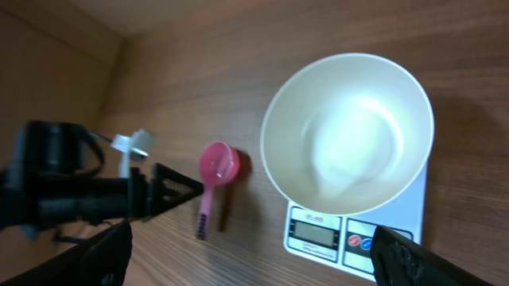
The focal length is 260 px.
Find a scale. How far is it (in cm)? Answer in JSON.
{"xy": [329, 239], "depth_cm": 31.2}
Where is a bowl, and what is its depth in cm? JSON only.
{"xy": [348, 125], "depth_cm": 31.6}
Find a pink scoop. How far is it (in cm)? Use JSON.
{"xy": [219, 162], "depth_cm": 44.9}
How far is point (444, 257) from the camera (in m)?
0.262
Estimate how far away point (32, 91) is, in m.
0.680
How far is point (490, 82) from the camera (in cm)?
27.8
